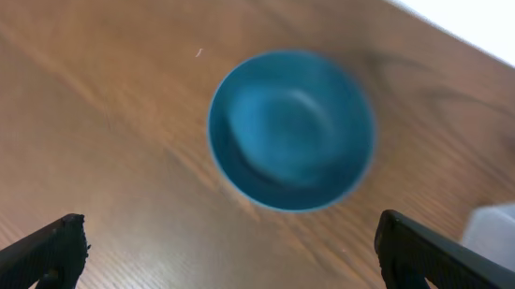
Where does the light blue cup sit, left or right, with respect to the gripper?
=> right
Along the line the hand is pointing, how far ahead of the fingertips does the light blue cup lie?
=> 0.265 metres
